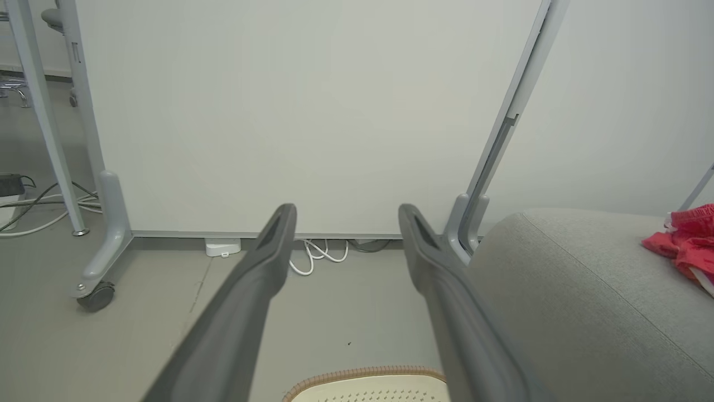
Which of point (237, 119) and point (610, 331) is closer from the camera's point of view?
point (610, 331)

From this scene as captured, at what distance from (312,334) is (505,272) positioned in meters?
0.438

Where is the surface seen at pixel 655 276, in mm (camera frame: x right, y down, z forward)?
(459, 131, 392)

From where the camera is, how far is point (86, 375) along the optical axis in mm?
451

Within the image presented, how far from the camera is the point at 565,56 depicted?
69.0cm

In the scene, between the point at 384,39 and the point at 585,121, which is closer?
the point at 384,39

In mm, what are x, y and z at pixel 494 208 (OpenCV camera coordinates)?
(469, 58, 917)

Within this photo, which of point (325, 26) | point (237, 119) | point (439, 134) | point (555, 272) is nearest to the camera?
point (555, 272)

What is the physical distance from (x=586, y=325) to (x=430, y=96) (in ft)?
1.800

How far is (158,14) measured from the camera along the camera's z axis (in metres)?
0.489

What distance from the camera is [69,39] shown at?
1.546 ft

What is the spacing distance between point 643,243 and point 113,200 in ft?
3.627

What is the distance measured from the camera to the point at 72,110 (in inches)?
60.33

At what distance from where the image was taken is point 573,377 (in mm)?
395

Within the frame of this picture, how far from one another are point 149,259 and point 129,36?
53.4 centimetres

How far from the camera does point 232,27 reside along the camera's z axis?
1.720 feet

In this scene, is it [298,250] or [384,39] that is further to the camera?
[298,250]

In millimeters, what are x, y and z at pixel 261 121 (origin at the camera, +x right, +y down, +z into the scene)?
(-216, -160, 623)

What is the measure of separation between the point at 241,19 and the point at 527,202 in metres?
0.981

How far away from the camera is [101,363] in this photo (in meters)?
0.474

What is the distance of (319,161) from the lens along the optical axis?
27.58 inches

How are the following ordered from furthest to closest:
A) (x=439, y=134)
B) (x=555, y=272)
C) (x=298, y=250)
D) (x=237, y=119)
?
1. (x=298, y=250)
2. (x=439, y=134)
3. (x=237, y=119)
4. (x=555, y=272)

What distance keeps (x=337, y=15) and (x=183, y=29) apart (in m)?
0.300
